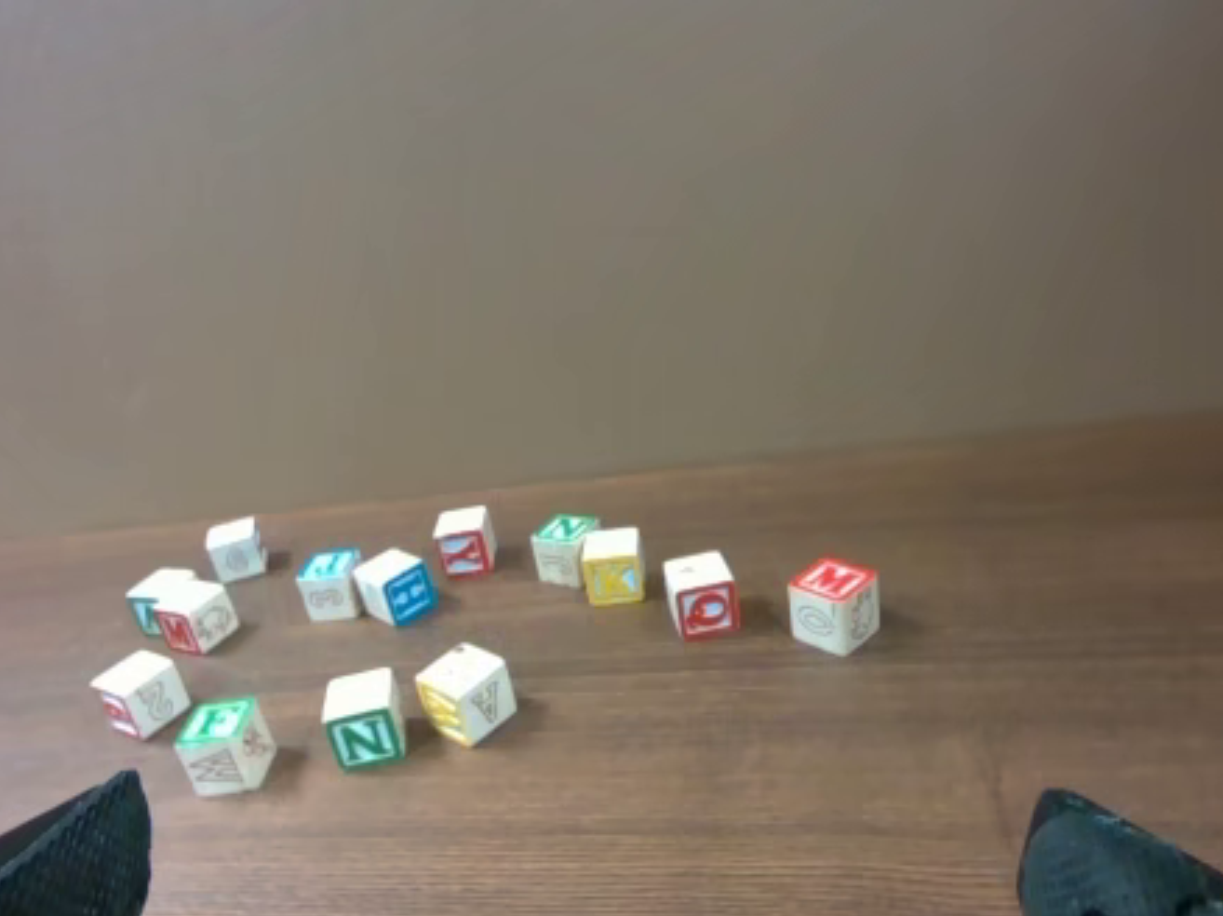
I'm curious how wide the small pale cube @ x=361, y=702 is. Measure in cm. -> 3.4 cm
